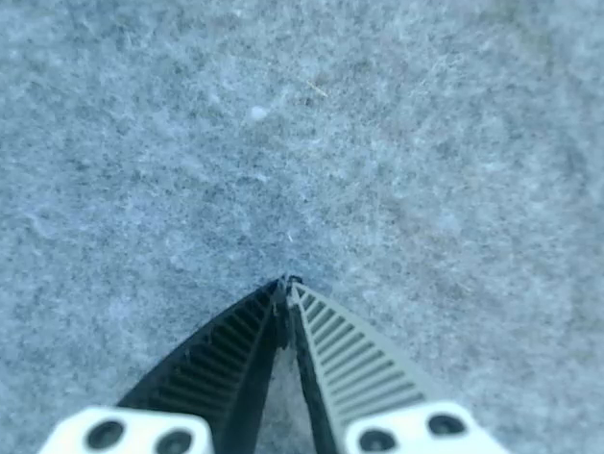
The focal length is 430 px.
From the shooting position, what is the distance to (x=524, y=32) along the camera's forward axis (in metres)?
0.158

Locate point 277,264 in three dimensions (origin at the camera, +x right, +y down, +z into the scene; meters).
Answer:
(-0.010, 0.014, 0.165)

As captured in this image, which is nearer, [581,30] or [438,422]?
[438,422]

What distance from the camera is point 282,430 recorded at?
0.554ft

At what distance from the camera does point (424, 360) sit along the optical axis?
167 mm

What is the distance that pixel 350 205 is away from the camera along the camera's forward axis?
0.165 metres

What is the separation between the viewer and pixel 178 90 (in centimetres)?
16.1

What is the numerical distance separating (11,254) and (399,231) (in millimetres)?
147

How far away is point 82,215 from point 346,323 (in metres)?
0.113

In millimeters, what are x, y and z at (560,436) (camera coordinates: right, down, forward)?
(99, 80, 169)

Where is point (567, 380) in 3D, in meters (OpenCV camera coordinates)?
(0.101, 0.058, 0.168)

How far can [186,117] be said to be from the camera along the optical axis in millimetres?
163

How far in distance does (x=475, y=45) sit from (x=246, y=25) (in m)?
0.085

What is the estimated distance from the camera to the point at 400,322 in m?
0.166

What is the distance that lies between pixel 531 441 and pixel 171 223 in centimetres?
16.0

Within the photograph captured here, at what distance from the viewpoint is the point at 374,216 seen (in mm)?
165

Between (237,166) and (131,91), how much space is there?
0.158 ft

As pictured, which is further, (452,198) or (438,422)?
(452,198)

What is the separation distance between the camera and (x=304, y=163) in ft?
0.540

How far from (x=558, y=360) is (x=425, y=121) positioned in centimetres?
10.4
